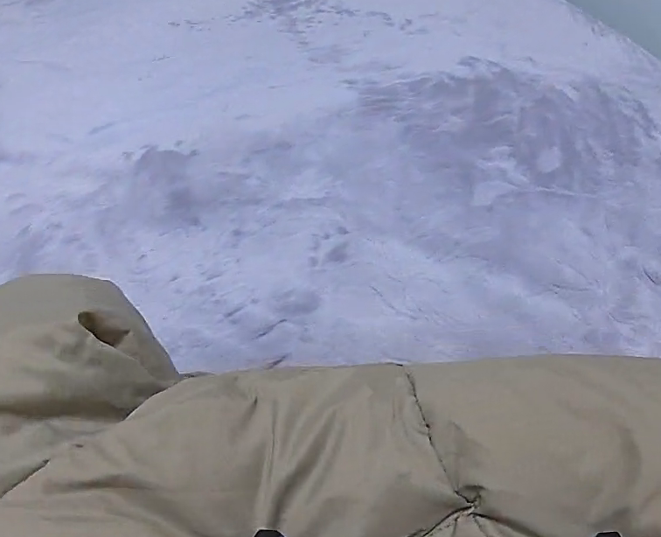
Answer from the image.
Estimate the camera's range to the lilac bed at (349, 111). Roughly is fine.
Close to 45 centimetres.
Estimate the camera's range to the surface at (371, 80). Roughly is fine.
Close to 50 centimetres.
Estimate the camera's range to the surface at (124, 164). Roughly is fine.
Close to 42 centimetres.
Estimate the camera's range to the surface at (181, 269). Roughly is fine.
Close to 33 centimetres.
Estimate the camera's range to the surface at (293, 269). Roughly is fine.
Close to 32 centimetres.
